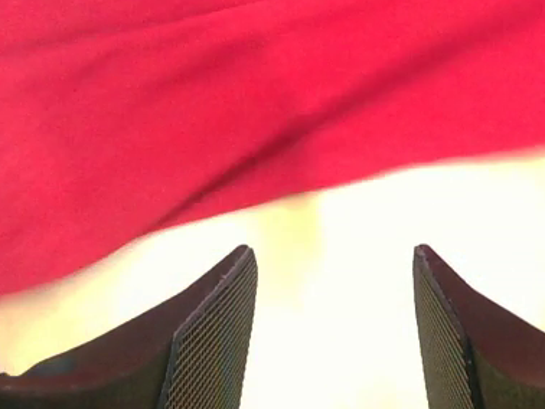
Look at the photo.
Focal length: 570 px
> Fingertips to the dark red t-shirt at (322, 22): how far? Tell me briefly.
The distance from the fingertips to the dark red t-shirt at (322, 22) is 13.9 cm.
